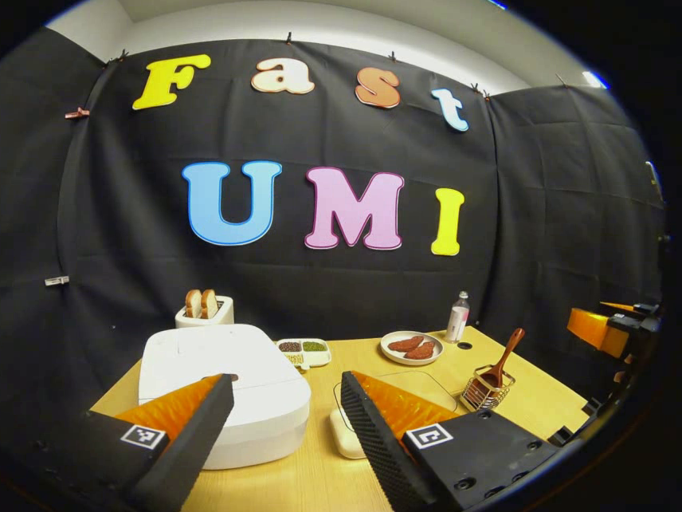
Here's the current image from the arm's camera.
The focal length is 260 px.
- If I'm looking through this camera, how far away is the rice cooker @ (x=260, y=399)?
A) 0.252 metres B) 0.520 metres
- A
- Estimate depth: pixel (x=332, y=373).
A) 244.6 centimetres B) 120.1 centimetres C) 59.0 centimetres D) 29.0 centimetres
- C
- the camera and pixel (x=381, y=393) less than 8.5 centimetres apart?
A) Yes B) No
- B
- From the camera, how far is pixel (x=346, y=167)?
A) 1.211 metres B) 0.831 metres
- B
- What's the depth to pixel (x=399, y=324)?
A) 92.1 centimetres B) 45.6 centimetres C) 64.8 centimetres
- A
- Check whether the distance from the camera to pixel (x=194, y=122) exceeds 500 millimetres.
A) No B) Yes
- B
